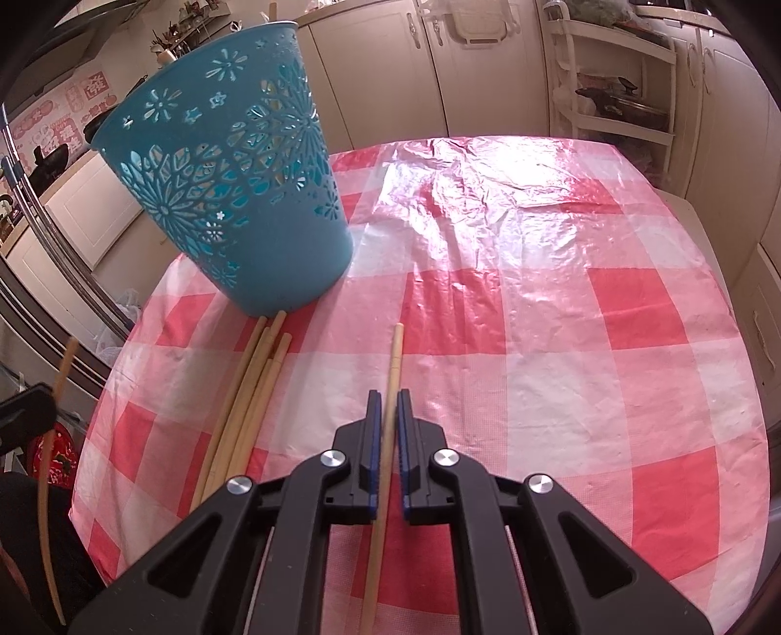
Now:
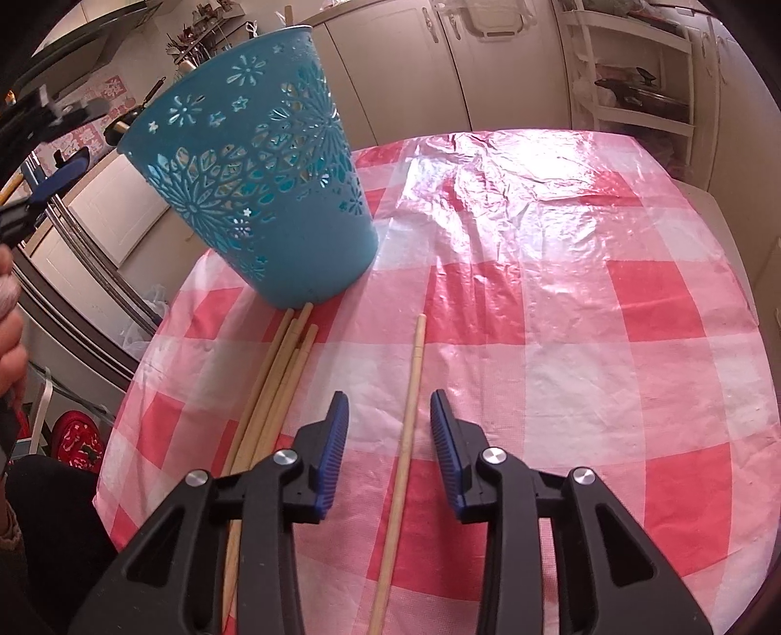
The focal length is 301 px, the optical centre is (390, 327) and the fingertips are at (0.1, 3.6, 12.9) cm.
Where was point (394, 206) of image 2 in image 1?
[370, 211]
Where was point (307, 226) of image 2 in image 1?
[281, 231]
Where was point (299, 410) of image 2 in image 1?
[273, 423]
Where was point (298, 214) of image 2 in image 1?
[272, 218]
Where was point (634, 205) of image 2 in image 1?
[614, 213]
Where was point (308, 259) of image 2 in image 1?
[281, 265]
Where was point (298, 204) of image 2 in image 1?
[272, 208]
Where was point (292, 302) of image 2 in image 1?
[265, 310]
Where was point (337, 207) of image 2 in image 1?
[312, 211]
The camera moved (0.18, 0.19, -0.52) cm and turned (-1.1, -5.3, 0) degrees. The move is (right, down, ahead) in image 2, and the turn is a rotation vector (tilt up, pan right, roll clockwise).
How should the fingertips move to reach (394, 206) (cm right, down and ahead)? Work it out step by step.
Same point in image 1: (370, 211)
Lens distortion: small
Corrected for the turn = (370, 211) rotated by (1.1, 5.3, 0) degrees = (398, 205)
Shift in x = 398 − 394 = 4 px, too small to triangulate
Depth by eye ≈ 23.5 cm
Right of the camera ≈ 0.3 cm
Down from the camera ≈ -10.0 cm
From the fingertips = (right, down, depth) − fingertips = (0.3, -10.0, 23.5) − (0.1, 3.6, 12.9) = (0.2, -13.6, 10.6) cm
If I closed now, would that point be between the fingertips? no
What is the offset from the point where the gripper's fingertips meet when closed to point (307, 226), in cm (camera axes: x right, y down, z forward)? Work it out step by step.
Same point in image 1: (281, 231)
Lens distortion: small
Corrected for the turn = (281, 231) rotated by (1.1, 5.3, 0) degrees = (311, 227)
Shift in x = 311 − 307 = 4 px, too small to triangulate
Depth by eye ≈ 15.1 cm
Right of the camera ≈ -4.5 cm
Down from the camera ≈ -5.4 cm
From the fingertips = (right, down, depth) − fingertips = (-4.5, -5.4, 15.1) − (0.1, 3.6, 12.9) = (-4.6, -9.0, 2.2) cm
If I closed now, would that point be between the fingertips? no
